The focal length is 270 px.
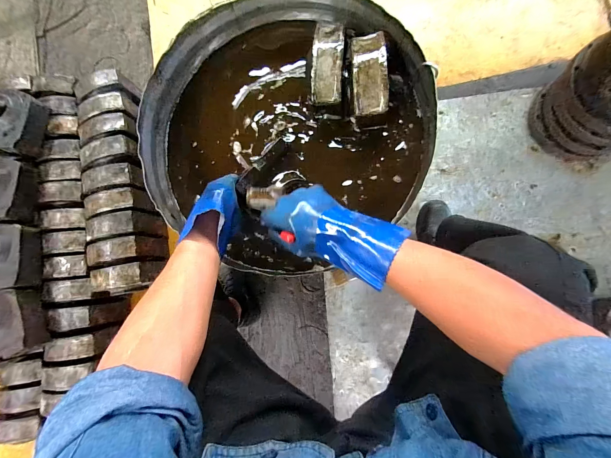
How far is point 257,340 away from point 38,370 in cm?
65.3

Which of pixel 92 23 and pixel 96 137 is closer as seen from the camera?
pixel 96 137

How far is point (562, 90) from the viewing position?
0.751 m

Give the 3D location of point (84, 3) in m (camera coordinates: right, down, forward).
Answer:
(-0.974, -0.993, 1.177)

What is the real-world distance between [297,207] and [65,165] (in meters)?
0.894

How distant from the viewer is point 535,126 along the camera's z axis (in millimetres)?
841

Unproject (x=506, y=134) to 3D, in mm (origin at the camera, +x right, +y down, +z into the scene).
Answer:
(650, -307, 865)

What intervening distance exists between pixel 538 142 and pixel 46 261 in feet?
5.192

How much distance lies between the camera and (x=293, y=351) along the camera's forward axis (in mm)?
849

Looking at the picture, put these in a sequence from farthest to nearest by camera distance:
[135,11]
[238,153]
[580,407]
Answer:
[135,11], [238,153], [580,407]

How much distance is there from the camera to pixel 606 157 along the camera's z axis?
0.809 metres

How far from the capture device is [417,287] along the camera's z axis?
0.308 metres

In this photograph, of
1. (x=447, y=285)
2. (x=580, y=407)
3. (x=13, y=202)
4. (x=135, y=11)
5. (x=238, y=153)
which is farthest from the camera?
(x=135, y=11)

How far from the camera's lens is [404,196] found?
55.0 cm

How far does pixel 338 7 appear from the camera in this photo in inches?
21.03

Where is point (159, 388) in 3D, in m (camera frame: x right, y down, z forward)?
(-0.140, 0.152, 0.256)

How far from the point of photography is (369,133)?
575mm

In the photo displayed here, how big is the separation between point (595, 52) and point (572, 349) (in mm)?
853

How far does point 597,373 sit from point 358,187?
0.429m

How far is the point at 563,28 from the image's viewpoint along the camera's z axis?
0.907 m

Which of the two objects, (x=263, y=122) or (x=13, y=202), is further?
(x=13, y=202)

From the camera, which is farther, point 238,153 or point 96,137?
point 96,137

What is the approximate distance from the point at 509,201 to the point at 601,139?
0.262 meters
